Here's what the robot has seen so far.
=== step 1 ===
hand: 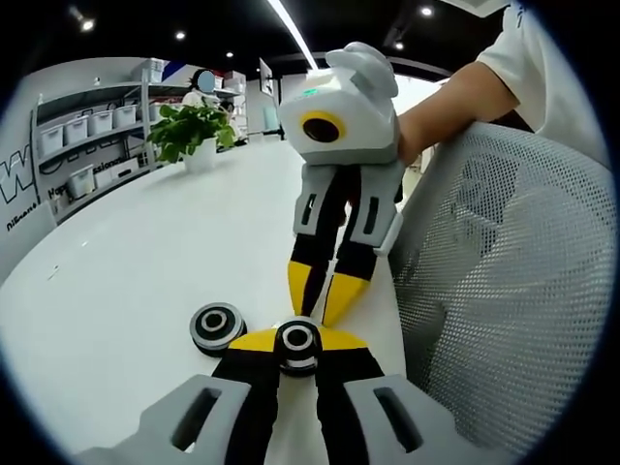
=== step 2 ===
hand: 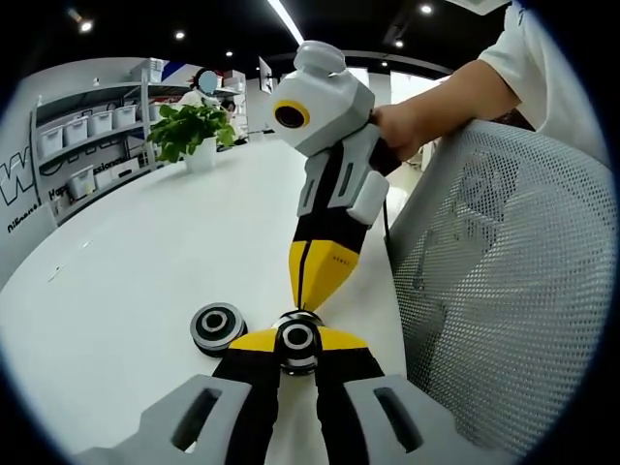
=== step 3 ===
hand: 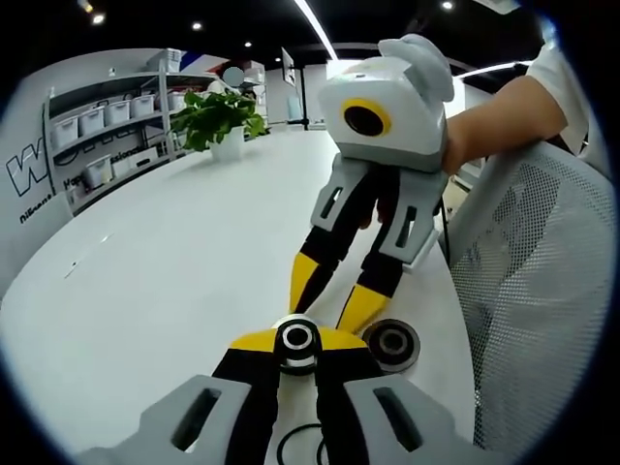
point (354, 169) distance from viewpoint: 14.6 centimetres
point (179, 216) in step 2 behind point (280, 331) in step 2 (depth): 21.8 centimetres
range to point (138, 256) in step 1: 22.9 centimetres
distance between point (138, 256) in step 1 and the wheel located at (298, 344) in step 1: 27.2 centimetres
